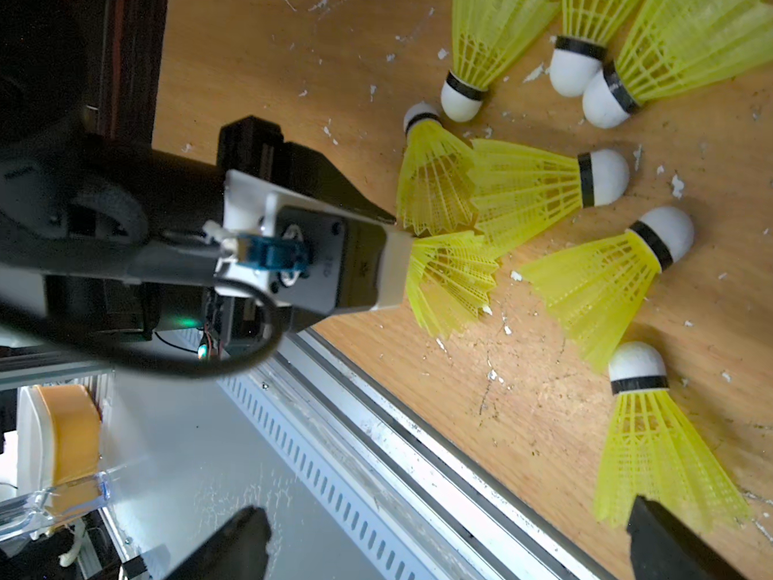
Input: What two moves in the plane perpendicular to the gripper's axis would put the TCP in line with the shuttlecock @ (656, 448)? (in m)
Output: right 0.102 m, then down 0.047 m
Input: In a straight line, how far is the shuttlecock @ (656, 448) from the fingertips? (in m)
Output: 0.132 m
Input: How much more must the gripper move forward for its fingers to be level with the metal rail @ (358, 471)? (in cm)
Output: 17.0 cm
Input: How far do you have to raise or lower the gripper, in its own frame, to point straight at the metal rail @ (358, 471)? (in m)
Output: down 0.173 m
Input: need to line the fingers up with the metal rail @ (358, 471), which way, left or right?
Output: left
